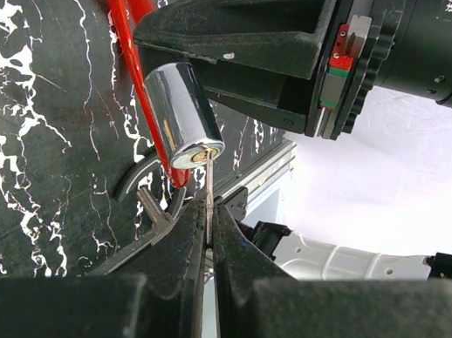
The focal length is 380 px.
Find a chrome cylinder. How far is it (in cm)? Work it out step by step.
Position in the image: (175, 92)
Opposite edges: (165, 65), (201, 165)
Size in pixels = √((201 − 165)² + (165 − 65)²) = 106 px
Real size ≈ 4.4 cm
Distance = focal length × real size ÷ size in pixels = 380 × 4.4 ÷ 106 = 15.8 cm
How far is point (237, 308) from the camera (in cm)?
4.2
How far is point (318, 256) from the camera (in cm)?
45.9
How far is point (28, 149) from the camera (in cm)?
30.9
